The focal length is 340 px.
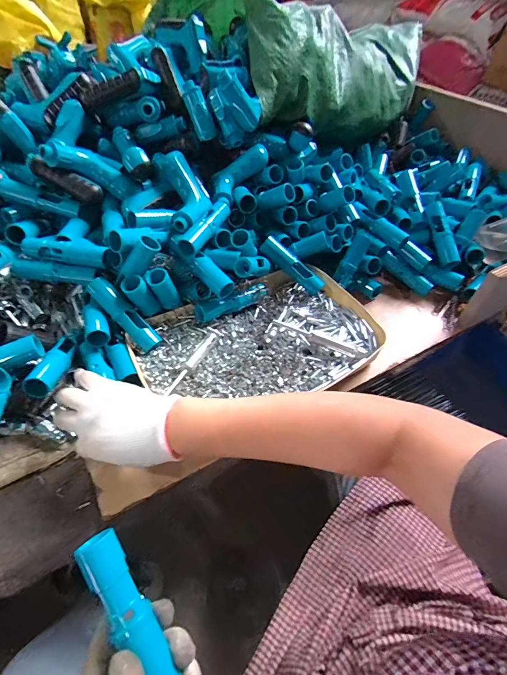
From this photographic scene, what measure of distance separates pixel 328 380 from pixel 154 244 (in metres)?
0.29

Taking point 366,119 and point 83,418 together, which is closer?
point 83,418

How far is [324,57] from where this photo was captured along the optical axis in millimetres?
603

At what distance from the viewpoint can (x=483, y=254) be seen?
0.64 meters

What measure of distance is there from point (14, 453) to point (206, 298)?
0.31 metres

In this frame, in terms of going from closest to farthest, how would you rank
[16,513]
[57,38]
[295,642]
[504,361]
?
1. [16,513]
2. [295,642]
3. [504,361]
4. [57,38]

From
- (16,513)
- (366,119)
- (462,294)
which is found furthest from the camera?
(366,119)

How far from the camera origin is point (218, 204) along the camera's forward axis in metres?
0.54

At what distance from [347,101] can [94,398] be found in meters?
0.70

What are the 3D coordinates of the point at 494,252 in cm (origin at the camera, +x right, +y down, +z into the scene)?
(45.0, -16.0, 63.9)

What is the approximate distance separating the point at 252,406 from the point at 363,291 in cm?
38.8

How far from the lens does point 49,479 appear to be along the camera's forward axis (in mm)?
400

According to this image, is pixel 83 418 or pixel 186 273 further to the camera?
pixel 186 273

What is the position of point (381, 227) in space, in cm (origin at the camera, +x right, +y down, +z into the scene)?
(22.4, -19.2, 60.0)

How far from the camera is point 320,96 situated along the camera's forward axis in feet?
2.05

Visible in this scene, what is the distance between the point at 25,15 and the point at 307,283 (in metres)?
2.36

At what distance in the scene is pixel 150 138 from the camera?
1.915 ft

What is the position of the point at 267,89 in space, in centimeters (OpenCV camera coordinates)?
(2.3, -40.1, 55.3)

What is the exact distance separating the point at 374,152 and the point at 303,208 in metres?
0.39

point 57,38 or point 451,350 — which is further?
point 57,38

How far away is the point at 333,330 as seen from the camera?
52.2cm

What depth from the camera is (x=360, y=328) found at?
1.716 feet

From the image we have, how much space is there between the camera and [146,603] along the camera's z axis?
262mm
